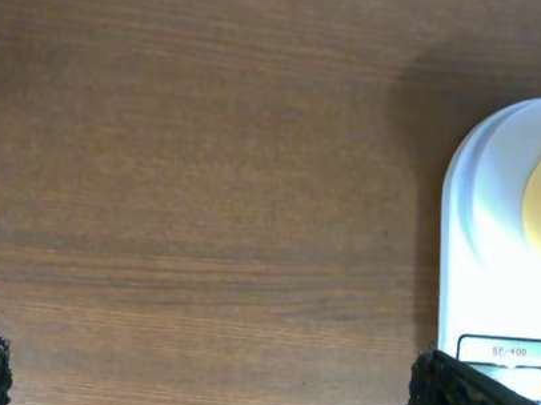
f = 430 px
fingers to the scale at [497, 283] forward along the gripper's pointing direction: 16 centimetres
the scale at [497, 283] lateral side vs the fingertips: right
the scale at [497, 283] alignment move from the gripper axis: 18 centimetres to the right and 9 centimetres down
